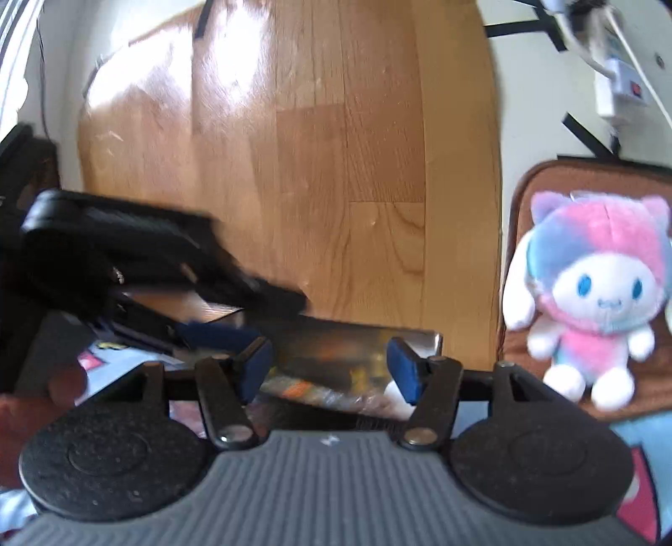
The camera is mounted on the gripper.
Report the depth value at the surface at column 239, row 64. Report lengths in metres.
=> 0.344 m
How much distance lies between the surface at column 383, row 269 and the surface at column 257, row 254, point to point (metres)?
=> 0.168 m
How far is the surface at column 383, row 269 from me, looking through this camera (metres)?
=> 0.366 m
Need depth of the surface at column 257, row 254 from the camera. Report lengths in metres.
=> 0.413 m
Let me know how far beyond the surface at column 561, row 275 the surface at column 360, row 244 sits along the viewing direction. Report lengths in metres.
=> 0.163 m
